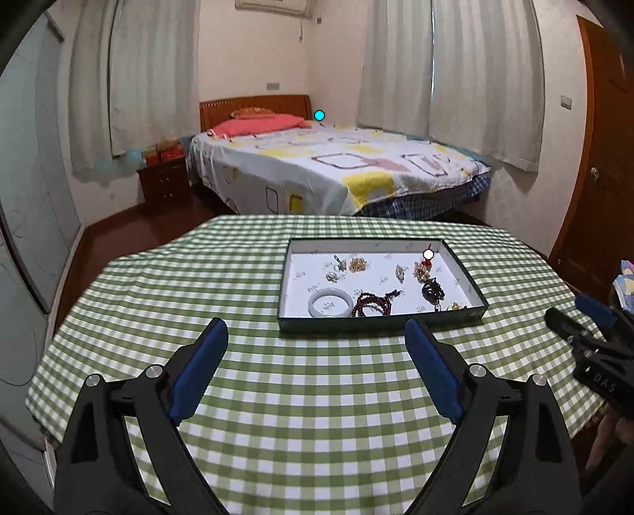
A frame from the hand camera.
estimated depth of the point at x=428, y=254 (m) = 0.5
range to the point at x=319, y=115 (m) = 2.6
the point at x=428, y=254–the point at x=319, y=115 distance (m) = 2.8
